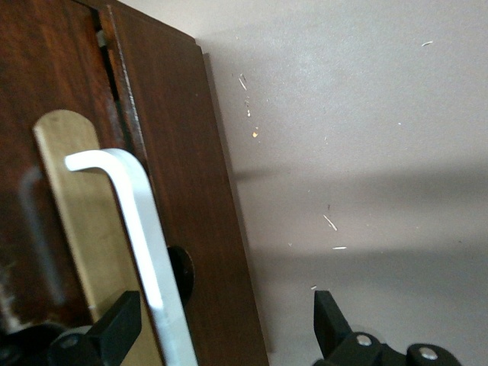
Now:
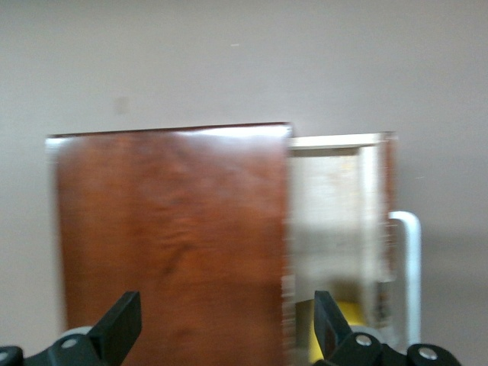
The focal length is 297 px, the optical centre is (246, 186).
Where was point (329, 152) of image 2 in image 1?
out of view
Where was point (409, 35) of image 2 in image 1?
out of view
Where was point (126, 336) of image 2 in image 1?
on the gripper
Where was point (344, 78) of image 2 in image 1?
out of view
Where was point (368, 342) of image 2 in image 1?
on the gripper
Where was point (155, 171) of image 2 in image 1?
out of view
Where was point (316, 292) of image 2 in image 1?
on the gripper
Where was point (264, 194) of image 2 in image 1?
out of view
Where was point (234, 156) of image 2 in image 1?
out of view
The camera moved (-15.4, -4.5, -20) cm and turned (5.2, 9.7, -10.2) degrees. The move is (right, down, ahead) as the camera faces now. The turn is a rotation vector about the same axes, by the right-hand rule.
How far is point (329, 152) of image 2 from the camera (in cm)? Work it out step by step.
Match in image 1: out of view, so can't triangulate
Depth by eye ≈ 31.2 cm
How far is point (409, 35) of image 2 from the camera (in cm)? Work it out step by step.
Match in image 1: out of view, so can't triangulate
Depth by eye ≈ 41.9 cm
